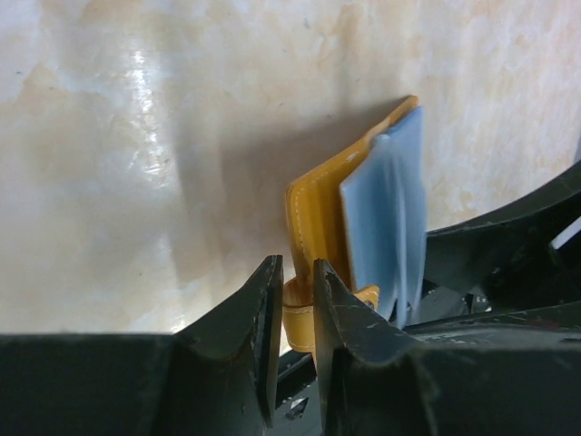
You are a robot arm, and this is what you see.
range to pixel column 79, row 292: 141 mm.
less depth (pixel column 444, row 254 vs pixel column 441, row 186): Pixel column 444, row 254.
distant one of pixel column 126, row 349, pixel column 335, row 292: Pixel column 335, row 292.
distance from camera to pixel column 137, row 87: 135 mm.
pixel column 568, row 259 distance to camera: 206 mm.
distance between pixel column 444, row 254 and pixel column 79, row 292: 182 mm.
